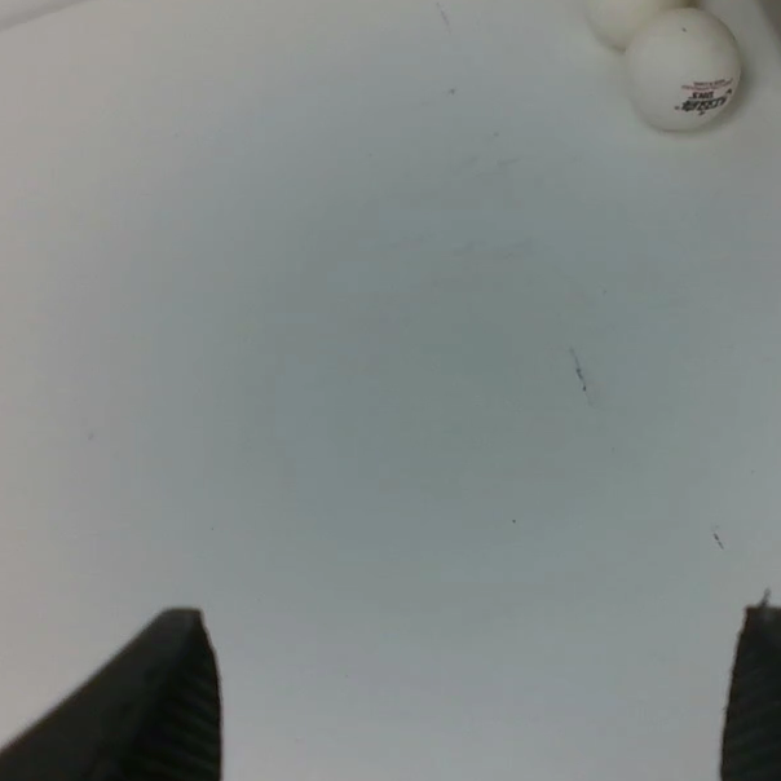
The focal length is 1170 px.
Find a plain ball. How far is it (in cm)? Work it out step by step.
Position in the image: (684, 51)
Opposite edges: (675, 9), (693, 128)
Size in pixels = √((693 - 675)² + (128 - 9)²) = 120 px
Real size ≈ 4.1 cm
Depth = focal length × real size / size in pixels = 1170 × 4.1 / 120 = 40.0 cm
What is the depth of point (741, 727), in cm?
11.3
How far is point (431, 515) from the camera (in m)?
0.36
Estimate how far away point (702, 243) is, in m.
0.39
